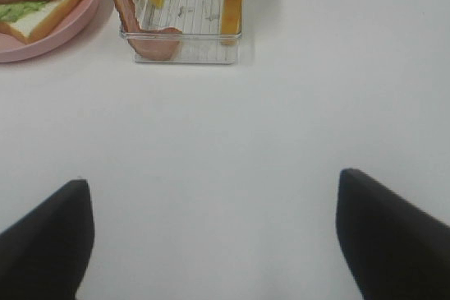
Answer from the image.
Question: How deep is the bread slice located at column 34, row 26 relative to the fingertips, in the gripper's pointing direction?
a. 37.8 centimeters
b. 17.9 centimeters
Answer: a. 37.8 centimeters

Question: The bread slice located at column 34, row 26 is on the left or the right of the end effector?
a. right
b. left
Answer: b. left

